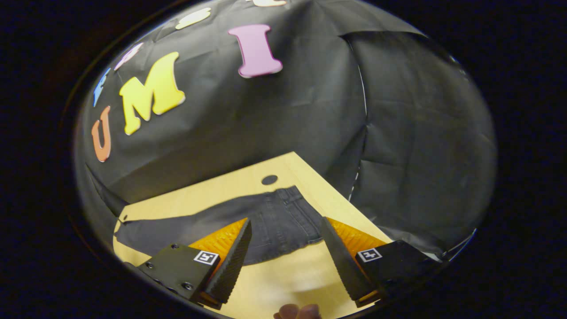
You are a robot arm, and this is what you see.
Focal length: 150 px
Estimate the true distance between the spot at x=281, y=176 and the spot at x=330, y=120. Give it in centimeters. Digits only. 36.4
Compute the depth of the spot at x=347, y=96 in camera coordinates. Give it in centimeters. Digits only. 53.7
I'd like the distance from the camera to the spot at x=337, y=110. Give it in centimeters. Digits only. 56.3
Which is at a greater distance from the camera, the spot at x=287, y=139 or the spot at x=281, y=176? spot at x=287, y=139
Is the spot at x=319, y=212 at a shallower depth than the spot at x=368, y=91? Yes.
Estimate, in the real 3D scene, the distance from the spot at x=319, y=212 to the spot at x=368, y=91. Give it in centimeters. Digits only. 65.9
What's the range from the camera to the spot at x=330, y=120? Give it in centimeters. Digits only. 57.9
